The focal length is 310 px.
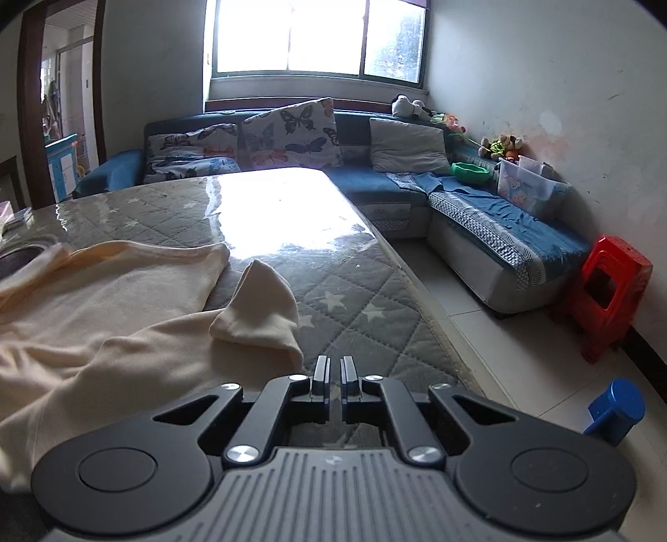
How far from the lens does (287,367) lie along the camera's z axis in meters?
0.177

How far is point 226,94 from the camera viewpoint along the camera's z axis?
215.0cm

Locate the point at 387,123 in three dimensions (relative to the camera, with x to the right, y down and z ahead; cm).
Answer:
(36.8, -116.2, 192.0)

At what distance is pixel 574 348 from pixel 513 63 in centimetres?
189.1

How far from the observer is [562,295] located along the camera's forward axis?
4.194ft

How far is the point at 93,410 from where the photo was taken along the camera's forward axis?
0.138 metres

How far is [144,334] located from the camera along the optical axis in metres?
0.195

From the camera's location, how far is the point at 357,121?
1.930 metres

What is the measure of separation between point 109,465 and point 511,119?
94.74 inches

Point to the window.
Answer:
(316, 37)

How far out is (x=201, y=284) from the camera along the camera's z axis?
27.4cm

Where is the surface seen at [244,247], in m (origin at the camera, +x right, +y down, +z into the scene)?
(-0.104, -0.049, 0.346)

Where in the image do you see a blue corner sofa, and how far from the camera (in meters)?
[375, 183], 1.662 meters

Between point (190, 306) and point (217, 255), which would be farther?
point (217, 255)

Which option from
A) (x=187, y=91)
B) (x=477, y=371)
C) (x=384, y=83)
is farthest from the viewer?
(x=384, y=83)

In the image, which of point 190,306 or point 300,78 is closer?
point 190,306

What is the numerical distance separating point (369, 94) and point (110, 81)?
2200mm

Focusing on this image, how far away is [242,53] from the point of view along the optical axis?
6.733ft

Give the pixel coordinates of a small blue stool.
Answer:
(616, 409)

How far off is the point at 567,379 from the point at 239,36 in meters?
3.334

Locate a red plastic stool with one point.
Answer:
(608, 296)
